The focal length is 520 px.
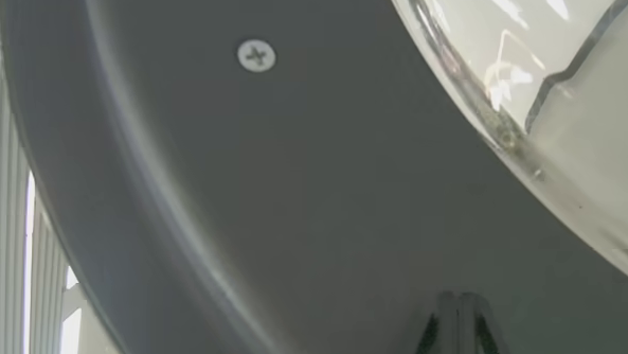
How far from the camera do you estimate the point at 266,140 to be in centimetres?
13.8

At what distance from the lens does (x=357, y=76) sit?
5.81 inches

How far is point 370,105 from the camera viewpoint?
145 mm

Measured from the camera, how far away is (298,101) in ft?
0.47

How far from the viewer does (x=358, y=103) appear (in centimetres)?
14.5
